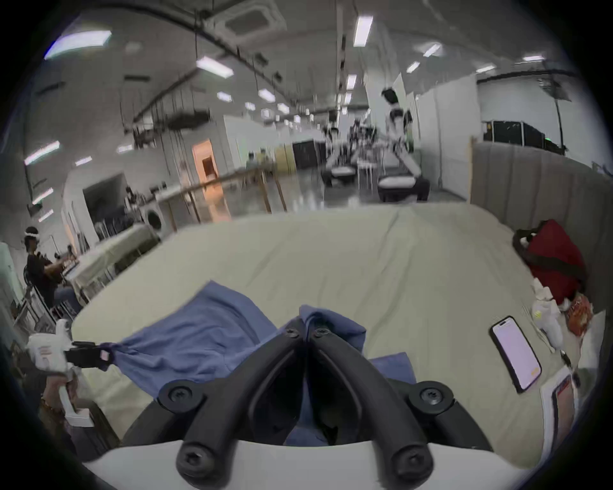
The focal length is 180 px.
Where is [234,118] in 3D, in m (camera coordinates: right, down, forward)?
(-2.999, -5.239, 5.928)

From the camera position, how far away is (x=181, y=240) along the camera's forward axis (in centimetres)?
100.4

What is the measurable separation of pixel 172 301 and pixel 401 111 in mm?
2552

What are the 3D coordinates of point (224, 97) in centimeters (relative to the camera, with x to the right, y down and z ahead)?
(-373.7, -672.7, 588.3)

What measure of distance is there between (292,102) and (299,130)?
5.023 feet

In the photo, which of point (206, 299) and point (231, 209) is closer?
point (206, 299)

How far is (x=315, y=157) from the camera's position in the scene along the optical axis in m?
7.520

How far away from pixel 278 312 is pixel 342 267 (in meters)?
0.208

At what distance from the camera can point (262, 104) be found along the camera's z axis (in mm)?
6436

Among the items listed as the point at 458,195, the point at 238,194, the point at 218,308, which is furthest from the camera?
the point at 238,194

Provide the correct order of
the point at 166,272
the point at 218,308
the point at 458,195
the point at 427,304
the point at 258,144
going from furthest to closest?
the point at 258,144
the point at 458,195
the point at 166,272
the point at 218,308
the point at 427,304

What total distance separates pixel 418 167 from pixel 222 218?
3479 millimetres

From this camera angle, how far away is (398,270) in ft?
1.382

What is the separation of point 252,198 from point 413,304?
463.1cm

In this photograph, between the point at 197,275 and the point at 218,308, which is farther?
the point at 197,275

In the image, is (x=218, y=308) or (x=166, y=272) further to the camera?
(x=166, y=272)

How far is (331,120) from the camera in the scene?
3.067 m

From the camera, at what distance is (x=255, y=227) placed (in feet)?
2.980

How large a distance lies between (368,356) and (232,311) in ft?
1.004

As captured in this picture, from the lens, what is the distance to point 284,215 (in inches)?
39.18

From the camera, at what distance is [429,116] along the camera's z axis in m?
2.166

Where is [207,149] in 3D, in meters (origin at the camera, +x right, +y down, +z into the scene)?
(-4.127, -3.988, 6.097)

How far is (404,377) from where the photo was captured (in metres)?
0.196
